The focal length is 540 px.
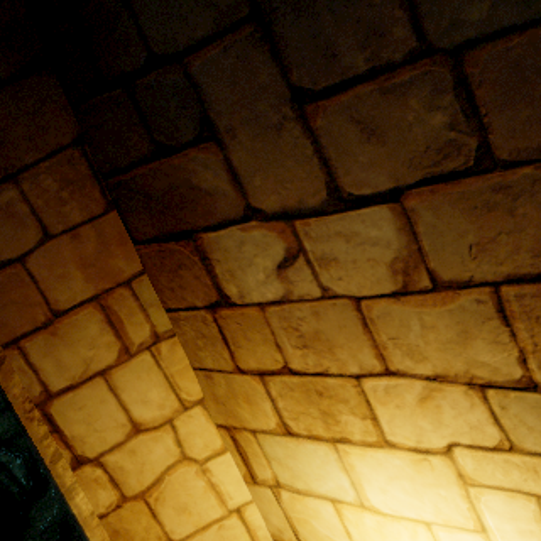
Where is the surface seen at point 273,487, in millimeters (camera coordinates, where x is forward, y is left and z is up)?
(2827, 16, -1008)

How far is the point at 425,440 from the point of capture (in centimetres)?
216

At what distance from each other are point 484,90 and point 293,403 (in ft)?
4.87

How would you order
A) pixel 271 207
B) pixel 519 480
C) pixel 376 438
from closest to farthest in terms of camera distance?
pixel 271 207 → pixel 519 480 → pixel 376 438

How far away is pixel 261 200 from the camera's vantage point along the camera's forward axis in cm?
190

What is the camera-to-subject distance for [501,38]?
1318mm

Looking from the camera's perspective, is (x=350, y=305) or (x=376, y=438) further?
(x=376, y=438)

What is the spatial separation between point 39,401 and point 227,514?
1128 millimetres

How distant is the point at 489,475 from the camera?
83.2 inches

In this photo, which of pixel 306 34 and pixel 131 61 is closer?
pixel 306 34

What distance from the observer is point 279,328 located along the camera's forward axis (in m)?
2.21

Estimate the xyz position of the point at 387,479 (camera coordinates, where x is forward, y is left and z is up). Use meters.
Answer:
(2.37, -0.43, -0.78)

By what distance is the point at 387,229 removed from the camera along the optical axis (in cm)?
174

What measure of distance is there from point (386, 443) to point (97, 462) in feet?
4.45

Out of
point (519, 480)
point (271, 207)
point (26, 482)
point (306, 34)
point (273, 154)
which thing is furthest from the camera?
point (26, 482)

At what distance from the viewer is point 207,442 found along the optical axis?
281 centimetres

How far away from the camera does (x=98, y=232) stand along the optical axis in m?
2.30

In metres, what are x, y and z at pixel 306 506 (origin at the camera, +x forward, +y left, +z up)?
(2.76, -0.14, -1.05)

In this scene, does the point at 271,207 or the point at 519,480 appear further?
the point at 519,480

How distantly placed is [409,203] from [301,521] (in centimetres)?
183

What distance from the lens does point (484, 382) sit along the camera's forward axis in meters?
1.90

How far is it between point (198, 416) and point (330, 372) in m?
0.85

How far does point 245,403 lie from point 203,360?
259 millimetres
